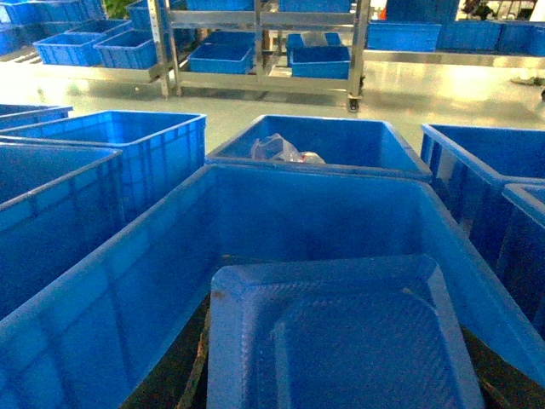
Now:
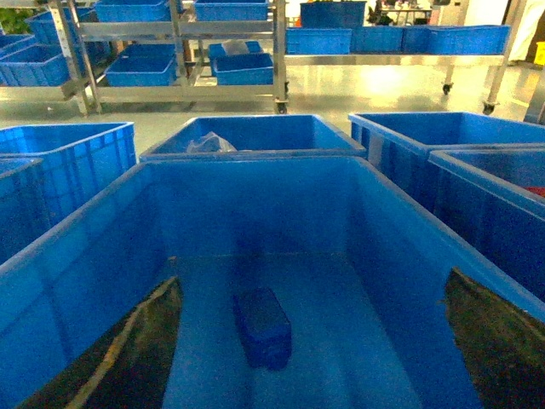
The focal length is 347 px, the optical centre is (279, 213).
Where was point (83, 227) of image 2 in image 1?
[147, 231]
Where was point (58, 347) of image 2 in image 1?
[115, 337]
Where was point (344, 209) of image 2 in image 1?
[400, 232]
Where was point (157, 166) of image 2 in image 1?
[221, 169]
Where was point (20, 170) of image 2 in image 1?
[103, 162]
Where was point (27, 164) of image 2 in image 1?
[109, 156]
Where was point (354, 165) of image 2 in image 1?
[417, 191]
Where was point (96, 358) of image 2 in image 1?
on the gripper
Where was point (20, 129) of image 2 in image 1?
[109, 114]
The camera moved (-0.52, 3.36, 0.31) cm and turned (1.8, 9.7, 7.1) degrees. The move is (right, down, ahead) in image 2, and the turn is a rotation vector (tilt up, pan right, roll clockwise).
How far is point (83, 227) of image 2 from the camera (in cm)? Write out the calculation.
Same point in image 1: (147, 231)
Lens distortion: small
With the camera's turn undone = (147, 231) rotated by (-1.8, -9.7, -7.1) degrees = (78, 265)
Parallax in y = 265 - 227 = 38 px
Pixels from centre = 265 - 213 = 52 px
Depth = (focal length × move down - pixels from centre × move ahead) / parallax = (347 × 3.36 - 52 × 0.31) / 38 = (1165.92 - 16.12) / 38 = 1149.8 / 38 = 30.3 cm
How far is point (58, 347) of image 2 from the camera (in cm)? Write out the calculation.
Same point in image 1: (115, 337)
Lens distortion: small
With the camera's turn undone = (115, 337) rotated by (-1.8, -9.7, -7.1) degrees = (53, 388)
Parallax in y = 388 - 347 = 41 px
Pixels from centre = 388 - 213 = 175 px
Depth = (focal length × move down - pixels from centre × move ahead) / parallax = (347 × 3.36 - 175 × 0.31) / 41 = (1165.92 - 54.25) / 41 = 1111.67 / 41 = 27.1 cm
